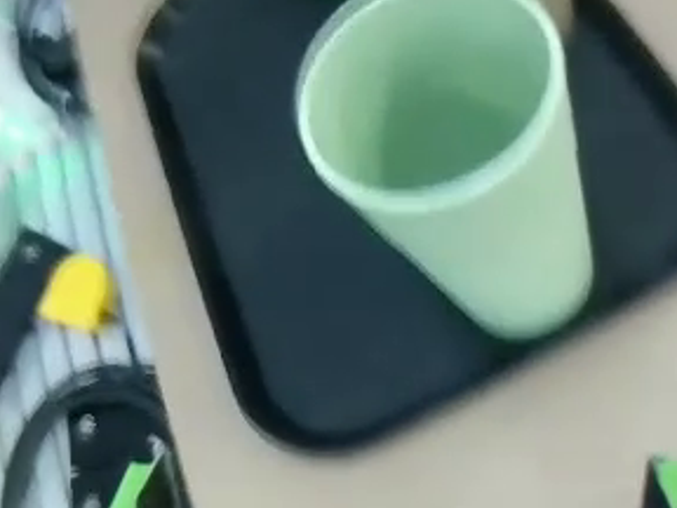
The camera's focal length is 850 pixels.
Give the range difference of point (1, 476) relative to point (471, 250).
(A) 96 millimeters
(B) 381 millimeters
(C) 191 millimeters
B
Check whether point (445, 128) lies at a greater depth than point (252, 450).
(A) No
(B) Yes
A
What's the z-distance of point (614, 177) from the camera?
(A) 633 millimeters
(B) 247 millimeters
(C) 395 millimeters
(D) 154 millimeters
C
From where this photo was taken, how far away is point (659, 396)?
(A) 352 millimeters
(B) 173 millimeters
A
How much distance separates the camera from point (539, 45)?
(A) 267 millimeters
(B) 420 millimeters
A
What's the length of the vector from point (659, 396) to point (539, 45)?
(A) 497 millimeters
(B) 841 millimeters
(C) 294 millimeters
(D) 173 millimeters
D
